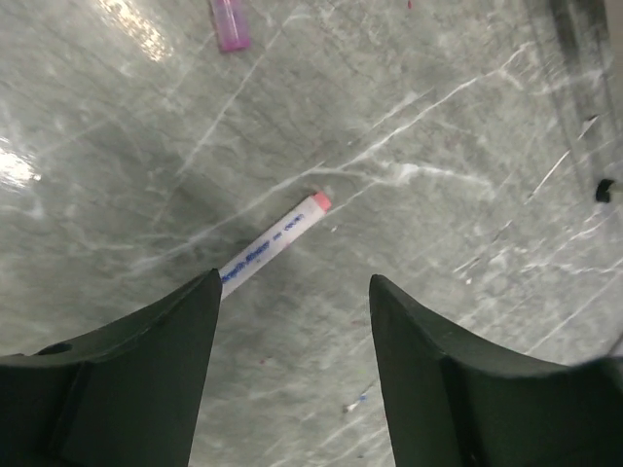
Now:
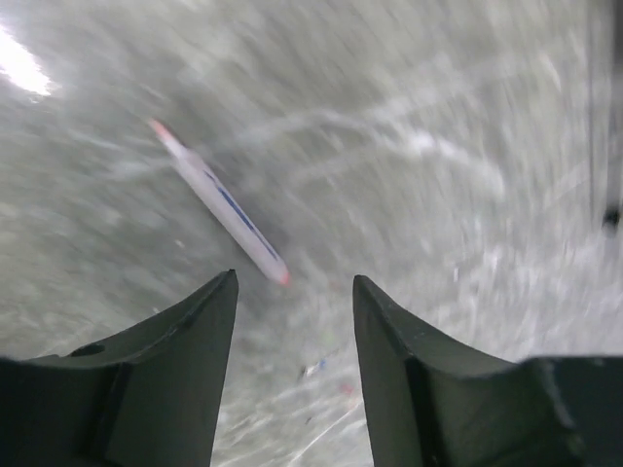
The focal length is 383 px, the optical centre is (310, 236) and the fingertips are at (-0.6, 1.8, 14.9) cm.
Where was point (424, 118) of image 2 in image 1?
[405, 149]
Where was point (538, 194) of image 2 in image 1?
[527, 188]
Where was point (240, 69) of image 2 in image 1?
[227, 149]
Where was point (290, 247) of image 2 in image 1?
[307, 297]
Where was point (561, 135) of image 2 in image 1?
[535, 132]
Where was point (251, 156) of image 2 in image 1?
[253, 223]
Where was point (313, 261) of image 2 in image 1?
[332, 304]
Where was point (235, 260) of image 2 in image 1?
[257, 320]
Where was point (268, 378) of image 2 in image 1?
[313, 426]
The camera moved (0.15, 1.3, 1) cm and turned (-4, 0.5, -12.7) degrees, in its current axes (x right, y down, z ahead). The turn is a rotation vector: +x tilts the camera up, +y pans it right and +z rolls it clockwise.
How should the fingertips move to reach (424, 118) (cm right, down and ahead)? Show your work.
Match in image 1: (405, 149)
Lens distortion: small
Corrected for the turn = (405, 149) rotated by (4, -0.5, 12.7) degrees = (423, 144)
Disparity in y = 144 − 118 = 26 px
Pixels from centre = 144 − 236 = -92 px
Depth = (focal length × move down − pixels from centre × move ahead) ÷ disparity = (383 × 1.3 − (-92) × 1) ÷ 26 = (497.9 − (-92)) ÷ 26 = 589.9 ÷ 26 = 22.7 cm
Right of the camera = (x − centre x) × depth ÷ focal length = (424 − 310) × 22.7 ÷ 383 = 6.8 cm
Down from the camera = (y − centre y) × depth ÷ focal length = (118 − 236) × 22.7 ÷ 383 = -7.0 cm
From the fingertips = (right, down, depth) − fingertips = (6.8, -7.0, 22.7) − (-0.6, 1.8, 14.9) = (7.4, -8.8, 7.8) cm
Is that point where the fingertips would close? no
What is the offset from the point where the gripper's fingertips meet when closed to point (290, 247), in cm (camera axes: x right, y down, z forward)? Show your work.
Match in image 1: (307, 297)
Lens distortion: small
Corrected for the turn = (307, 297) rotated by (4, -0.5, 12.7) degrees = (293, 268)
Disparity in y = 268 − 247 = 21 px
Pixels from centre = 268 − 236 = 32 px
Depth = (focal length × move down − pixels from centre × move ahead) ÷ disparity = (383 × 1.3 − 32 × 1) ÷ 21 = (497.9 − 32) ÷ 21 = 465.9 ÷ 21 = 22.2 cm
Right of the camera = (x − centre x) × depth ÷ focal length = (290 − 310) × 22.2 ÷ 383 = -1.2 cm
Down from the camera = (y − centre y) × depth ÷ focal length = (247 − 236) × 22.2 ÷ 383 = 0.6 cm
From the fingertips = (right, down, depth) − fingertips = (-1.2, 0.6, 22.2) − (-0.6, 1.8, 14.9) = (-0.6, -1.2, 7.3) cm
Is that point where the fingertips would close? no
